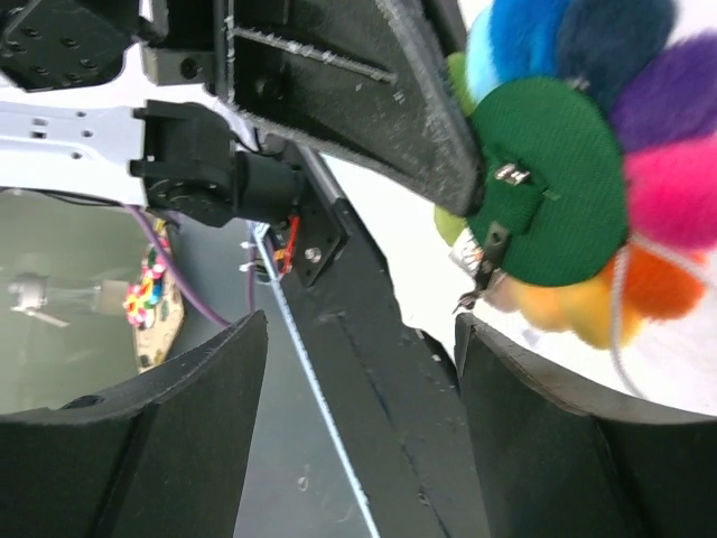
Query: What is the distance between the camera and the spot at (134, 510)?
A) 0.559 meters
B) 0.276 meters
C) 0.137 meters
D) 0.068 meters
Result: D) 0.068 meters
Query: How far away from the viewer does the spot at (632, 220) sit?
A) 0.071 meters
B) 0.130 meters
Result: A) 0.071 meters
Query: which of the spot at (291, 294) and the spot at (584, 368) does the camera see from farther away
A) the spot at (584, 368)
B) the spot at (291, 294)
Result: B) the spot at (291, 294)
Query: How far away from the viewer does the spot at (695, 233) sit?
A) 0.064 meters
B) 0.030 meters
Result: A) 0.064 meters
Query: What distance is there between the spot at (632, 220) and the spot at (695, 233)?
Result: 0.009 meters
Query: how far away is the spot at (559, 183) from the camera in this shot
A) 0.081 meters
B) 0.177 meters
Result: A) 0.081 meters
